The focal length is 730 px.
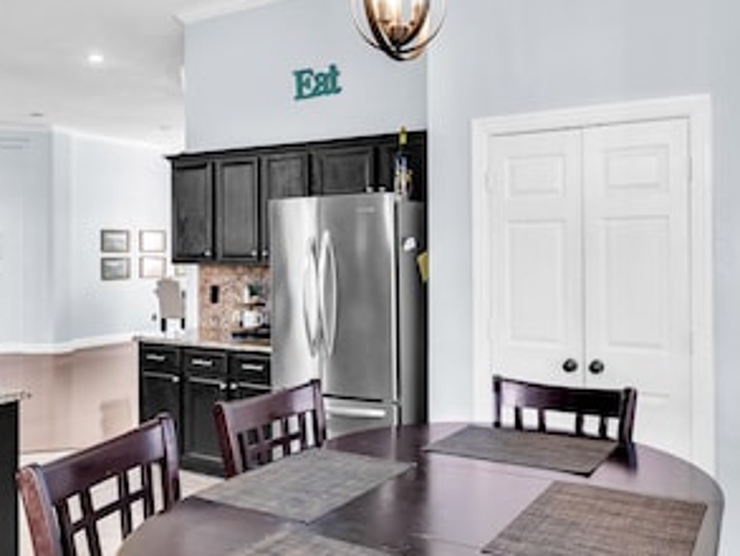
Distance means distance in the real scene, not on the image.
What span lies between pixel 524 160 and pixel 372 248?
971 millimetres

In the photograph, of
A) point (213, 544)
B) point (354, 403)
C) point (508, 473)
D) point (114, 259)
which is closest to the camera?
point (213, 544)

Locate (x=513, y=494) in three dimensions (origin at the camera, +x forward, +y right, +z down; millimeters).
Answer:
(1826, 360, 532)

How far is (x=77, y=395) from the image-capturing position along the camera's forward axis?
7.38 metres

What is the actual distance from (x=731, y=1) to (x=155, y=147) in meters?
10.5

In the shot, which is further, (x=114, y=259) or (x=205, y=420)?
(x=114, y=259)

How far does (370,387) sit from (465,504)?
2.18 metres

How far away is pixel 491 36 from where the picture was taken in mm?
3444

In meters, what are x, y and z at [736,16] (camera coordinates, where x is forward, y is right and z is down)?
(2.92, 1.50, -1.07)

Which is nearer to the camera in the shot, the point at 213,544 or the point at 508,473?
the point at 213,544

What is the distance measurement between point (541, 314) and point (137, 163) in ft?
32.4

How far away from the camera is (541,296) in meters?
3.35

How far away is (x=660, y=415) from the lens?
3.11 meters

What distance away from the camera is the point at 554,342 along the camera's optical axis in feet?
10.9

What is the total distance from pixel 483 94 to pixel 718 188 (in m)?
1.14

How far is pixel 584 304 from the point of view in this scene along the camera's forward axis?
3246mm

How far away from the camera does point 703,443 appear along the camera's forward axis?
3029 millimetres

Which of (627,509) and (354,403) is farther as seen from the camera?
(354,403)

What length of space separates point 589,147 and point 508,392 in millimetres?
1250

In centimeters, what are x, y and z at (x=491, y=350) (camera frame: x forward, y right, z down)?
(347, 58, 34)

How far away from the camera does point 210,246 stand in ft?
17.4

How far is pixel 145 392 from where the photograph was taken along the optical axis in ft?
17.5

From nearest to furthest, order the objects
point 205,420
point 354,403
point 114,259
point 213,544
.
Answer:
point 213,544 → point 354,403 → point 205,420 → point 114,259
